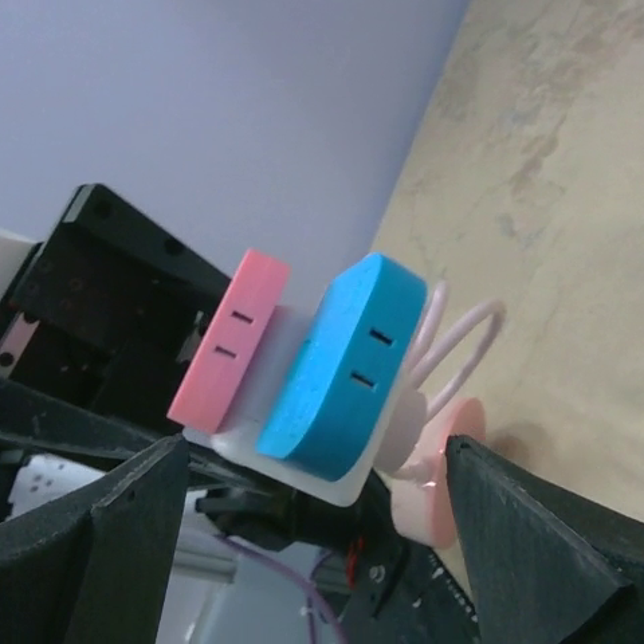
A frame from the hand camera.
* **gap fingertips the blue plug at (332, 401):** 0.9 cm
